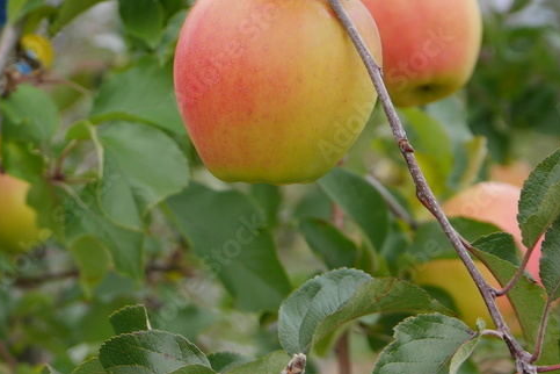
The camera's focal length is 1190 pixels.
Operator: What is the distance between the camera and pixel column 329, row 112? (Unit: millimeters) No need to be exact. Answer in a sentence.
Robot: The scene depth at pixel column 329, row 112 is 442 mm.
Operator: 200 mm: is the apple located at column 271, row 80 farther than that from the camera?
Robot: yes
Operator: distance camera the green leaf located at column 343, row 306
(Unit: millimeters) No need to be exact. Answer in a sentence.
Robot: The green leaf located at column 343, row 306 sits 410 mm from the camera.
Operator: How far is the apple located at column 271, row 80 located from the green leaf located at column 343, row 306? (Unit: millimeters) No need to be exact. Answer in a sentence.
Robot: In the real scene, the apple located at column 271, row 80 and the green leaf located at column 343, row 306 are separated by 85 mm, point to point.
